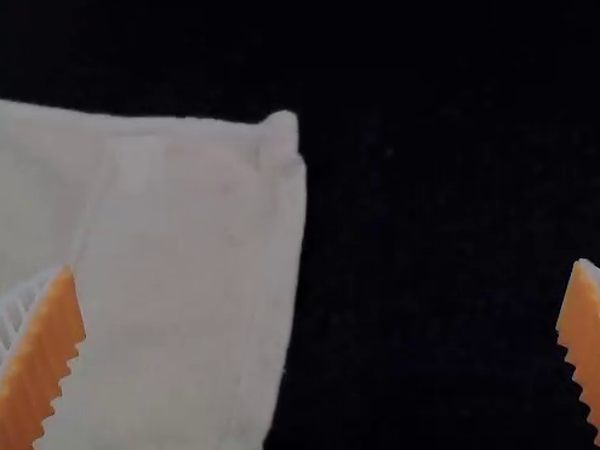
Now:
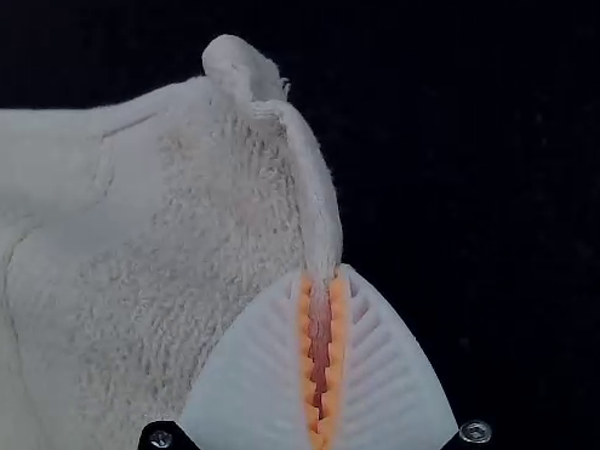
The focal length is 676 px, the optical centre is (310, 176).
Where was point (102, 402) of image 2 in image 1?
hidden
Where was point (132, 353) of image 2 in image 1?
hidden
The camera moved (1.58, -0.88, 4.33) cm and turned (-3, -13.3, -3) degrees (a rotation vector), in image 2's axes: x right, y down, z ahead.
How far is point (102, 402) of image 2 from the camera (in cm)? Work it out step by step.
In image 1: hidden, so can't triangulate
Depth ≈ 15.1 cm
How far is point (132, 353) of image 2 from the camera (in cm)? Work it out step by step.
In image 1: hidden, so can't triangulate
Depth ≈ 15.3 cm
